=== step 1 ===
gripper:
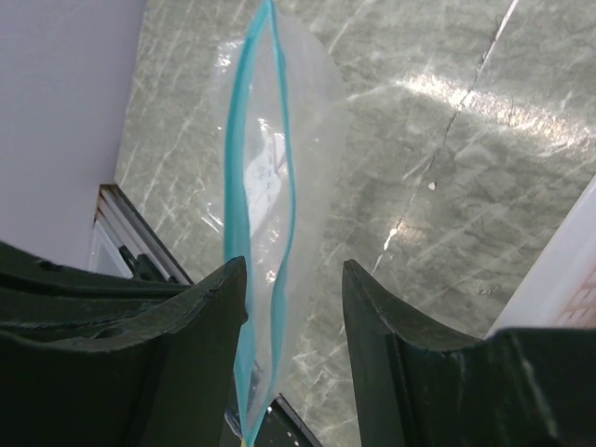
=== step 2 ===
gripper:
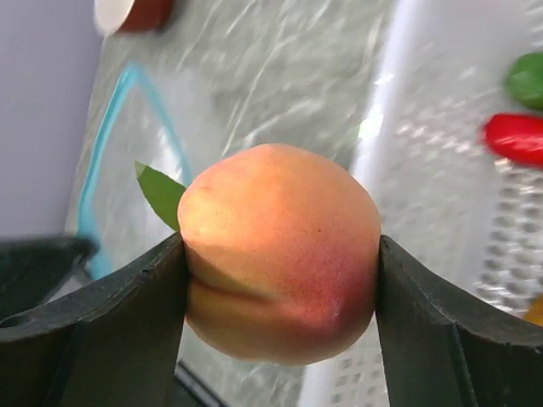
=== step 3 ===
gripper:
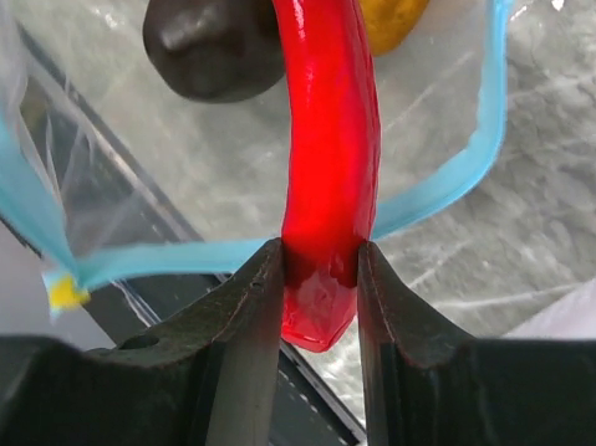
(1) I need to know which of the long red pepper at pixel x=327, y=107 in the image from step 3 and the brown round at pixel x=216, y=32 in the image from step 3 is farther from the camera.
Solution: the brown round
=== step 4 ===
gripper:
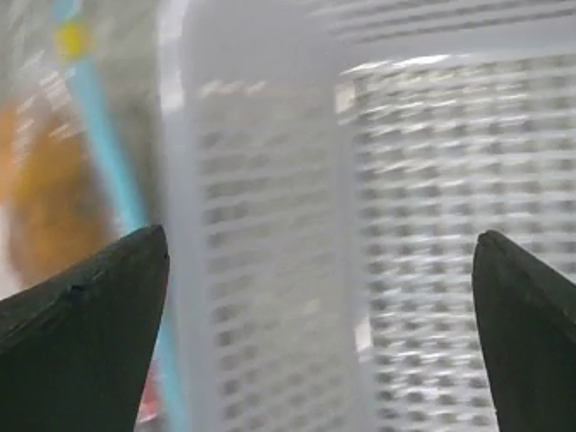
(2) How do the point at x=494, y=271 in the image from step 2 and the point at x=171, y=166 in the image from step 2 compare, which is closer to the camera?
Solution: the point at x=494, y=271 in the image from step 2
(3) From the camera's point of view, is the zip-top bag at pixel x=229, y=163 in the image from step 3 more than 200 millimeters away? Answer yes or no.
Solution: yes
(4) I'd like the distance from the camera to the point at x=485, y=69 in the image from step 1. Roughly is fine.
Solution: about 228 millimeters
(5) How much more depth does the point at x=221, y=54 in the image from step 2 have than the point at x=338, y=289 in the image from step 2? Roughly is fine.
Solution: about 359 millimeters
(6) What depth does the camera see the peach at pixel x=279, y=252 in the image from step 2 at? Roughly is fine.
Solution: about 117 millimeters
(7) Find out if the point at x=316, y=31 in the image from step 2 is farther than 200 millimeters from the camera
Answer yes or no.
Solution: yes
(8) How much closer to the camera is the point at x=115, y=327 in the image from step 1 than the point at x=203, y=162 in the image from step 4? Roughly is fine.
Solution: 199 millimeters
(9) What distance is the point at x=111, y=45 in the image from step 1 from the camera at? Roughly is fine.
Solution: about 554 millimeters
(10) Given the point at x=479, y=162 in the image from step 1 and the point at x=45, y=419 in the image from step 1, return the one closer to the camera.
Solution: the point at x=45, y=419 in the image from step 1
